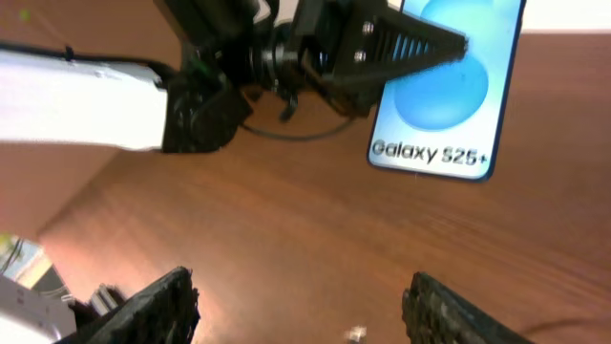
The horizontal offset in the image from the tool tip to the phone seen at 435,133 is 8.2 centimetres right.
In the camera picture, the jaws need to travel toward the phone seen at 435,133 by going up.
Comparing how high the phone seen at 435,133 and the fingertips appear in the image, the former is higher.
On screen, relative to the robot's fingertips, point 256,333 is lower.
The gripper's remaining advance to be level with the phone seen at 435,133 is 11.3 centimetres.
